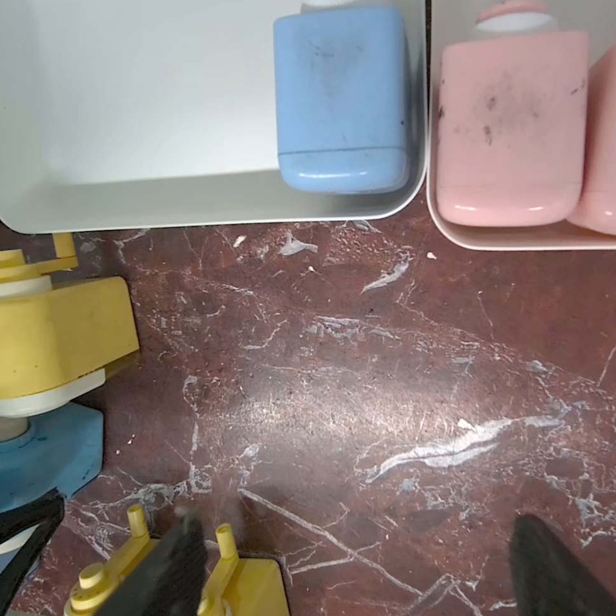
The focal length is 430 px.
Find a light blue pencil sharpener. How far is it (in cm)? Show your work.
Location: (337, 45)
Opposite edges: (276, 88), (407, 83)
Apparent size = √((407 - 276)² + (88 - 83)²) = 131 px
Real size ≈ 5.3 cm
Distance from the camera = focal length × real size / apparent size = 430 × 5.3 / 131 = 17.4 cm
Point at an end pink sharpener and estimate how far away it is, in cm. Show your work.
Location: (514, 77)
Opposite edges: (438, 109), (584, 118)
Apparent size = √((584 - 438)² + (118 - 109)²) = 146 px
Real size ≈ 5.2 cm
Distance from the camera = focal length × real size / apparent size = 430 × 5.2 / 146 = 15.3 cm
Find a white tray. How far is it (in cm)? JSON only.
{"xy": [114, 19], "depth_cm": 26.5}
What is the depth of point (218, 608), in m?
0.261
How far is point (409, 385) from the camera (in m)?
0.270
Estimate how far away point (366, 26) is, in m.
0.163
